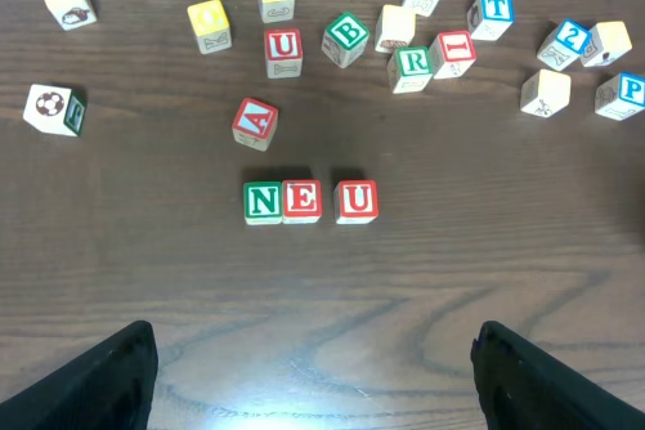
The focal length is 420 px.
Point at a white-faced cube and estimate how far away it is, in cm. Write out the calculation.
Position in the image: (622, 95)
Opposite edges: (623, 74), (623, 119)
Apparent size = 119 - 74 = 45 px
Real size: about 4.3 cm
Distance from the camera = focal length * real size / apparent size = 420 * 4.3 / 45 = 40.1 cm
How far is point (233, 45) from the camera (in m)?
0.386
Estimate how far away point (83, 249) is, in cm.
33.3
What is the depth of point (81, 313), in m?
0.322
